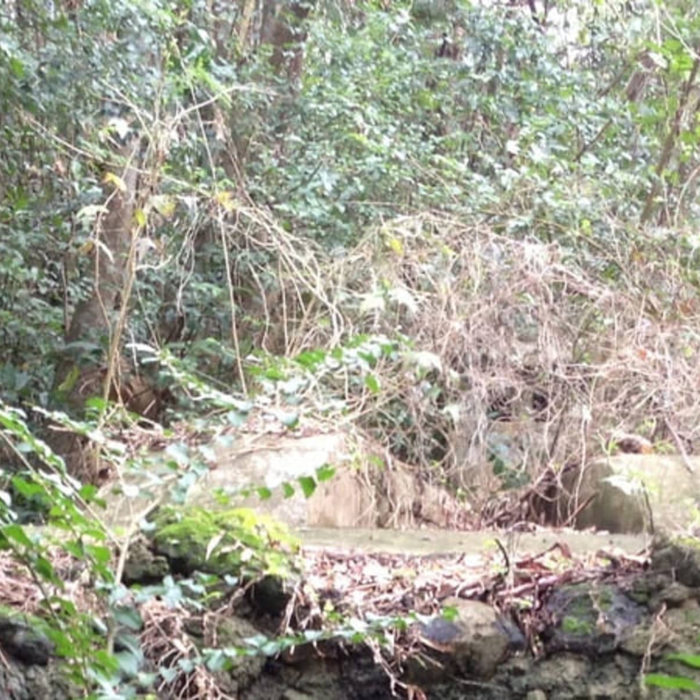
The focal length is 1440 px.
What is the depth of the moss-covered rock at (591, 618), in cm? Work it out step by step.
Edge pixels: (549, 616), (648, 616)
Real span ≈ 21.0 cm
Apparent span = 648 − 549 = 99 px
Distance = focal length × real span / apparent span = 1440 × 21.0 / 99 = 305.5 cm
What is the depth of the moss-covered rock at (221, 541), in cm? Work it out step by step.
Edge pixels: (145, 538), (300, 546)
Real span ≈ 33.8 cm
Apparent span = √((300 − 145)² + (546 − 538)²) = 155 px
Distance = focal length × real span / apparent span = 1440 × 33.8 / 155 = 314.0 cm
